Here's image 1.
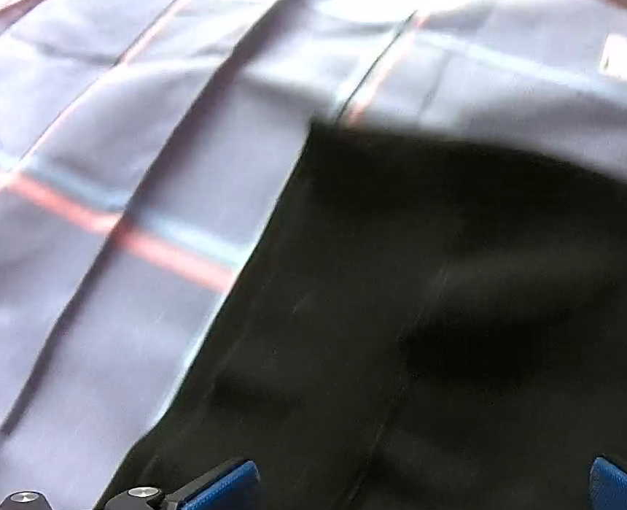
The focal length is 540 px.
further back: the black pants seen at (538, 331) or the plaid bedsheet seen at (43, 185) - The plaid bedsheet
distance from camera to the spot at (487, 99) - 0.243 m
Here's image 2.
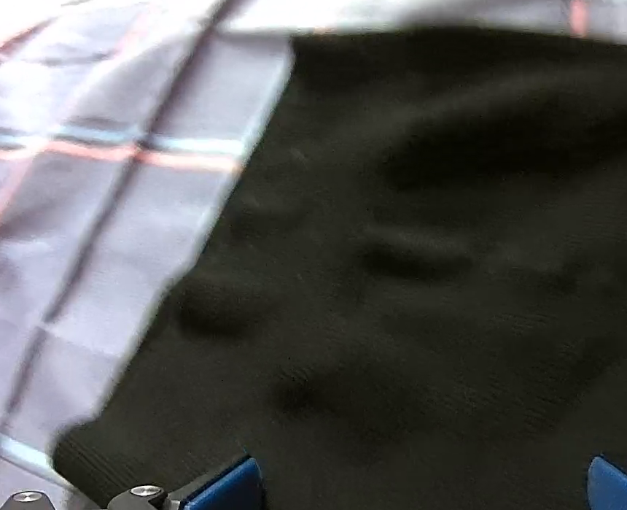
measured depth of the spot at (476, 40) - 0.254 m
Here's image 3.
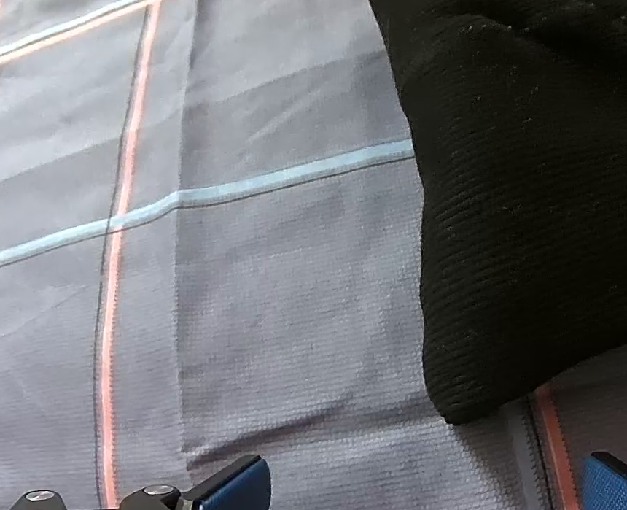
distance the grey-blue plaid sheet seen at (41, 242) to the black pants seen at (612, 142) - 0.241 m
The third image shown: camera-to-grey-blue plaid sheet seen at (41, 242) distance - 0.242 m
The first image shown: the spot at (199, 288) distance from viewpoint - 0.217 m
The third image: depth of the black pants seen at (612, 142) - 0.131 m
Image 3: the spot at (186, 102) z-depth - 0.250 m
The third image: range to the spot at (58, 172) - 0.257 m
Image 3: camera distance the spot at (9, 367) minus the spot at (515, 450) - 0.070 m
